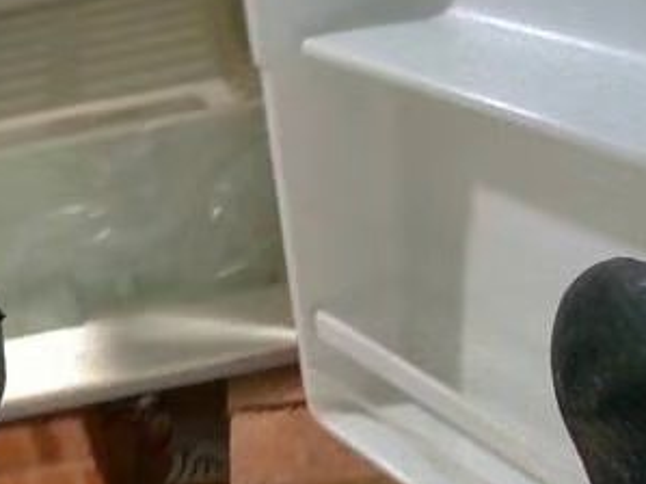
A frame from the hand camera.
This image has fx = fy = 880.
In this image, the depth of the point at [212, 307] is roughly 876mm.
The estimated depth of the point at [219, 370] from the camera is 836mm.
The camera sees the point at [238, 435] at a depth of 827mm.
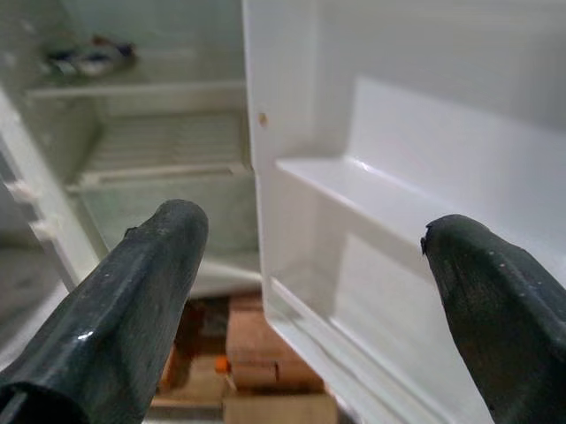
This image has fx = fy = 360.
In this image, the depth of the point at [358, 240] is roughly 453mm.
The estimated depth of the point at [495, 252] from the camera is 74mm.
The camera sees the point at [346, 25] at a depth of 340mm.
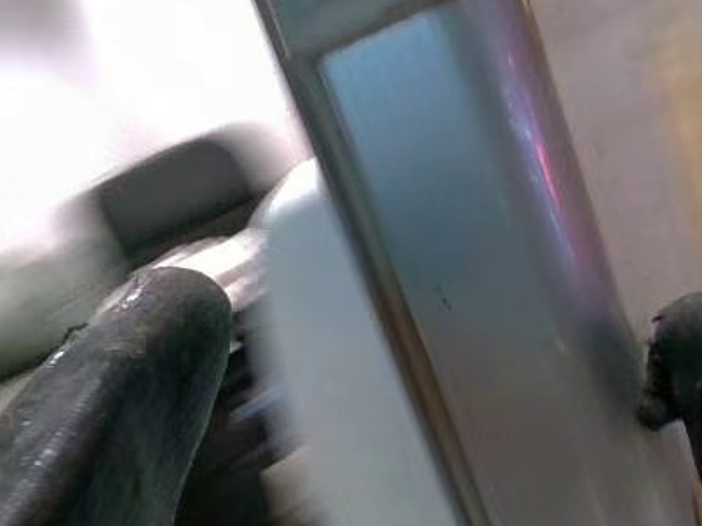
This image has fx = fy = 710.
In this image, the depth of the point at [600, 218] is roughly 97mm.
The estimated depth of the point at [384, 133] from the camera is 93mm.
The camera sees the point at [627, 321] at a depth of 97mm.
